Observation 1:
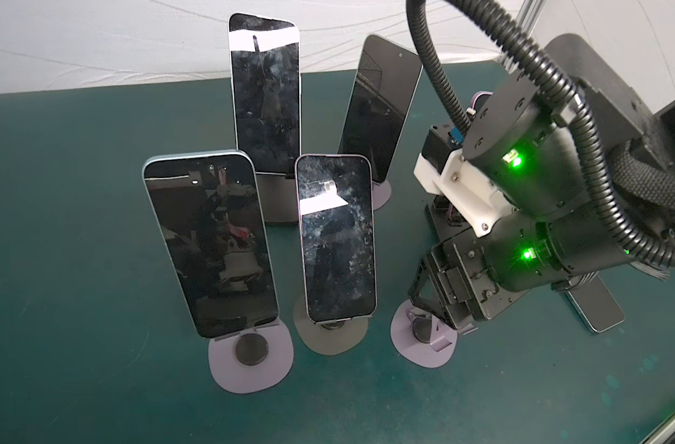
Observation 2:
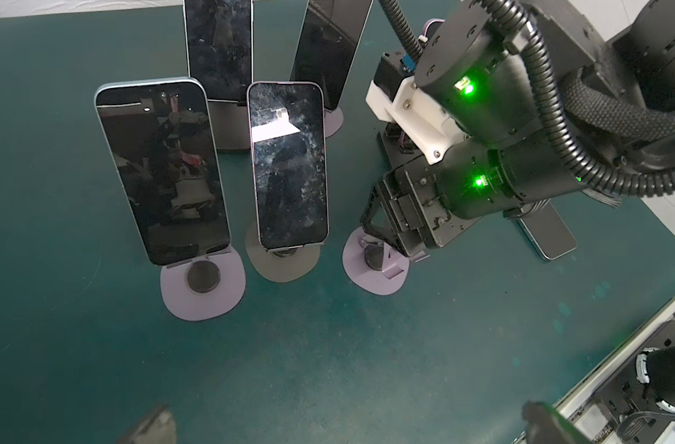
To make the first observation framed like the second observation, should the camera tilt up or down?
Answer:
down
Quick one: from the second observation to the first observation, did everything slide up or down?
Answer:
down
